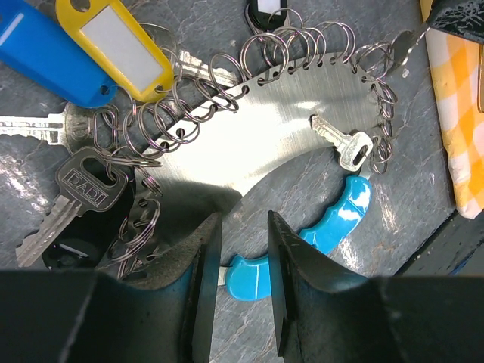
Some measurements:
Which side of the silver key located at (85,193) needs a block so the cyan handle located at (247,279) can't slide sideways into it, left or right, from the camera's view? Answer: right
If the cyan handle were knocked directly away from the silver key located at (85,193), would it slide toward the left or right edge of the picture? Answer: right
